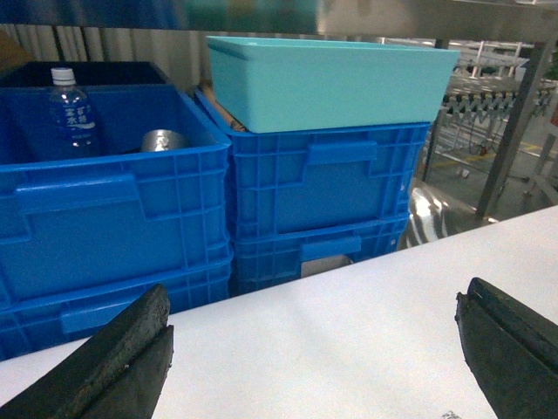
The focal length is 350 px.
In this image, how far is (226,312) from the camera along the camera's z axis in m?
0.454

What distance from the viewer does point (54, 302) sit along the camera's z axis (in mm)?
384

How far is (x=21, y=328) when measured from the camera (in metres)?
0.392

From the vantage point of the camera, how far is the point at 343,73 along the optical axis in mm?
437

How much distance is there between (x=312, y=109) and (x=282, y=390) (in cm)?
32.9

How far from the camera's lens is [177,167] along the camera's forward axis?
379 millimetres

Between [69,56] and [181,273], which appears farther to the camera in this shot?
[69,56]

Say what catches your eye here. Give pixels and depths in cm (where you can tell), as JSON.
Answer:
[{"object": "water bottle", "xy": [72, 108]}, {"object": "can", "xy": [164, 140], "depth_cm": 55.8}]

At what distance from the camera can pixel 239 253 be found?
519 millimetres

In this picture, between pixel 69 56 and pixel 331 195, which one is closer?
pixel 331 195

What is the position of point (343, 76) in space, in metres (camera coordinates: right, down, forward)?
(0.071, -0.178, 0.439)

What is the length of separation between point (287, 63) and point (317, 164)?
0.143 metres

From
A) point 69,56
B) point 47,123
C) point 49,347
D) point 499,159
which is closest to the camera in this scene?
point 49,347

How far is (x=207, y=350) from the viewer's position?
40.1cm

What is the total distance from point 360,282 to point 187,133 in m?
0.392

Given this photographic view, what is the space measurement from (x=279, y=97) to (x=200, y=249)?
0.690 feet

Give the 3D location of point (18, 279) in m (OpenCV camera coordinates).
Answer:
(-0.283, 0.065, 0.369)

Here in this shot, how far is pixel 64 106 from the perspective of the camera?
580 millimetres
